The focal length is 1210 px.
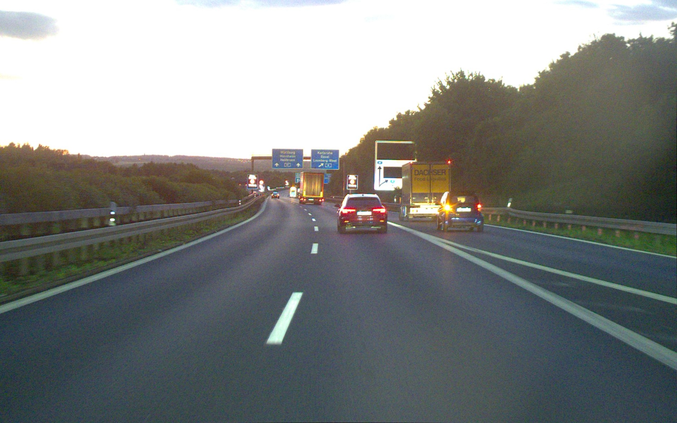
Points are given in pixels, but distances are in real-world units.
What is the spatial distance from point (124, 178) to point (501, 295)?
18583 millimetres

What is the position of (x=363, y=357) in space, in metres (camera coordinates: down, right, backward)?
(1.39, 0.25, -11.20)

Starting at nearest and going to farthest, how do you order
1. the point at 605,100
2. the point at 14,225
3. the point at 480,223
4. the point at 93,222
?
the point at 14,225, the point at 93,222, the point at 480,223, the point at 605,100

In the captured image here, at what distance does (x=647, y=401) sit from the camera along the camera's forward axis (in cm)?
873

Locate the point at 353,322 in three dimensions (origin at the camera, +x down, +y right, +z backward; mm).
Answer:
(1342, 198, -14237)

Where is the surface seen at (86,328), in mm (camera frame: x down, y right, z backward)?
(1337, -2763, -13384)

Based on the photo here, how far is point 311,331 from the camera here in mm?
13282

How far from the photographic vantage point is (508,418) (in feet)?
26.5

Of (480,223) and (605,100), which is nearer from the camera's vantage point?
(480,223)

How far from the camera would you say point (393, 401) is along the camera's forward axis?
8.81 meters

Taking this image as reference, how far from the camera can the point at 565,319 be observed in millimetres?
14609

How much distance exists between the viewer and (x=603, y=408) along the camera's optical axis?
8.62 meters

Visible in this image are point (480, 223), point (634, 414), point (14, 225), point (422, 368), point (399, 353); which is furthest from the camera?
point (480, 223)

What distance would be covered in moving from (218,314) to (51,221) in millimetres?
7814

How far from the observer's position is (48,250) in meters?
20.6

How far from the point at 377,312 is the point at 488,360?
4.48 metres

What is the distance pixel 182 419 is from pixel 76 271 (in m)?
14.4

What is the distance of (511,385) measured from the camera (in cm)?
947

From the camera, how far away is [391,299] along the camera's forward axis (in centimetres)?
1723

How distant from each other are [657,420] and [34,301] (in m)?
10.8

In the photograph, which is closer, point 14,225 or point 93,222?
point 14,225

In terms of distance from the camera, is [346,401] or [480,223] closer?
[346,401]

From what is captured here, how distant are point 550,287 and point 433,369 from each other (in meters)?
9.02
